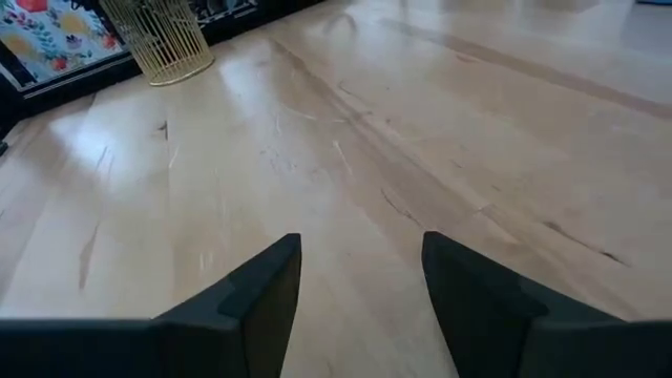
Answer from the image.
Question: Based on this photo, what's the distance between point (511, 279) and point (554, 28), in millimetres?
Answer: 240 millimetres.

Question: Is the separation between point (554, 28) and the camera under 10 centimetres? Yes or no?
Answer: No.

